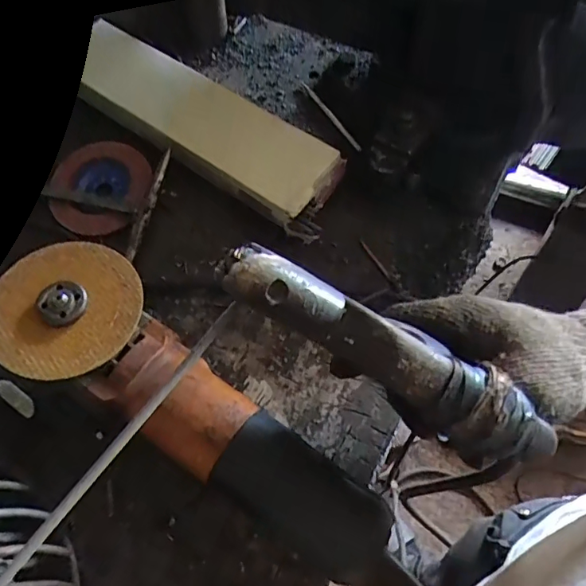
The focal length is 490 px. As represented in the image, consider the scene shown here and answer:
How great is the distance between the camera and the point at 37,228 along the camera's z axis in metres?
0.44

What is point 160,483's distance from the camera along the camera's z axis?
0.34 m

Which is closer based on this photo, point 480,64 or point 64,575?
point 64,575

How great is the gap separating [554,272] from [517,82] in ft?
3.14

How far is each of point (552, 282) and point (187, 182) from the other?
108.9 centimetres

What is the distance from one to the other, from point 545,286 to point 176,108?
1.12 m

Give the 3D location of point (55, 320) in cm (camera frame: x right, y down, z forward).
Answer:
(-14.6, 1.7, 30.2)

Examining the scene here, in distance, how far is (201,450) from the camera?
29.6 cm

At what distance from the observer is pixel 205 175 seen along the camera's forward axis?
45.5 cm

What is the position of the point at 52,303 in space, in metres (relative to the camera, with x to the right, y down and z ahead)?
(-0.147, 0.007, 0.303)

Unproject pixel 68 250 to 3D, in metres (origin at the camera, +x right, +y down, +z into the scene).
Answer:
(-0.149, -0.028, 0.328)

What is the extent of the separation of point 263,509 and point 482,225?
0.28m

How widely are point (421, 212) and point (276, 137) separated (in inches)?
5.64

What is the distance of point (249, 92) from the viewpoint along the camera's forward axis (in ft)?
1.71

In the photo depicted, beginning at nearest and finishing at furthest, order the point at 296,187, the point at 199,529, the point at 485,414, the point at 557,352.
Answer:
the point at 485,414
the point at 557,352
the point at 199,529
the point at 296,187

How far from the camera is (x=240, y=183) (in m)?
0.42

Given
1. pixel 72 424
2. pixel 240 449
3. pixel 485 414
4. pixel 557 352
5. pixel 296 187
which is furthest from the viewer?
pixel 296 187

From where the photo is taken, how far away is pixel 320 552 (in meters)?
0.29

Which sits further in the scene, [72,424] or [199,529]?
[72,424]

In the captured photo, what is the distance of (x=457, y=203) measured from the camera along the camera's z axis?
1.472 ft

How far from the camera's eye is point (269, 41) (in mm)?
556

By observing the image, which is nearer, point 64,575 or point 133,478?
point 64,575

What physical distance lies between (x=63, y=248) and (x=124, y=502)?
0.572 ft
